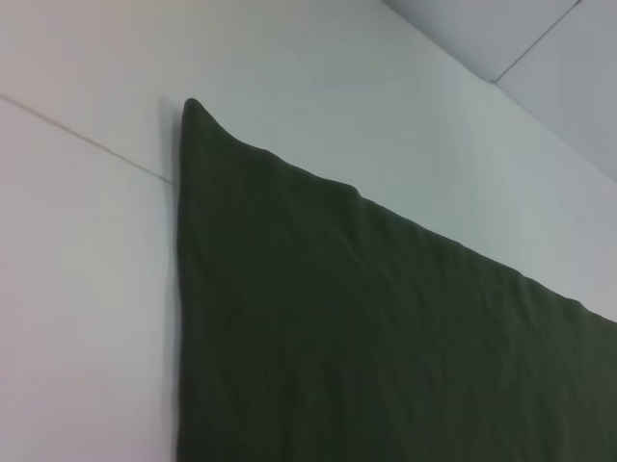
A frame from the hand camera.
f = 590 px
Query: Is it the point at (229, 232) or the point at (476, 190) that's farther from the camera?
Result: point at (476, 190)
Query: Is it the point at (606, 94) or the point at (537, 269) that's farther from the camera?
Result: point at (606, 94)
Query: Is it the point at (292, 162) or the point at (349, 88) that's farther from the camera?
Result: point at (349, 88)
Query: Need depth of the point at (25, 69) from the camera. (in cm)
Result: 28.2
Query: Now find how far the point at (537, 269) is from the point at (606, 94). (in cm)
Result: 48.6
